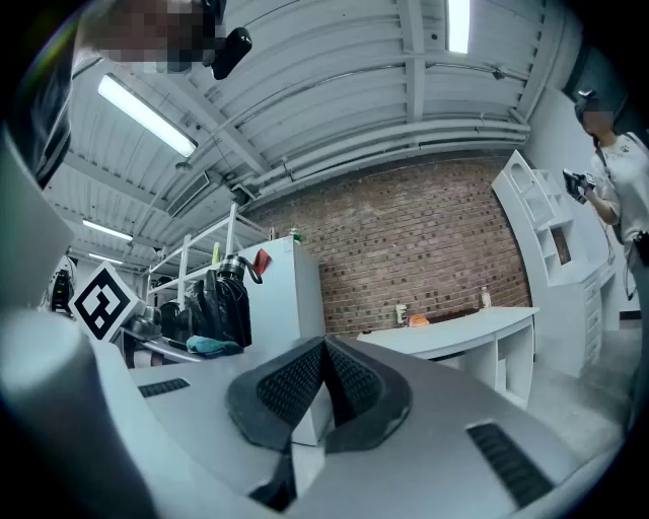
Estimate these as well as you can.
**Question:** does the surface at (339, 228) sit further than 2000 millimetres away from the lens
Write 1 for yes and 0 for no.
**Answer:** 0

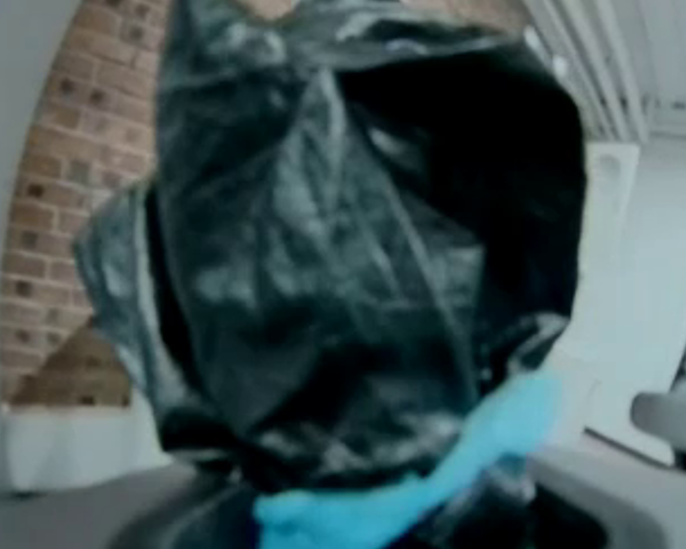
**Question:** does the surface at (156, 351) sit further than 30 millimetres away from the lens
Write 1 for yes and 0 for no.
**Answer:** 1

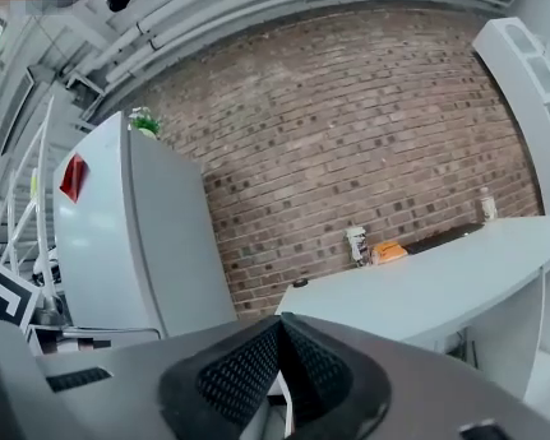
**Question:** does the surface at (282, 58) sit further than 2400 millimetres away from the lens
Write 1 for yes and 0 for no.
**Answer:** 0

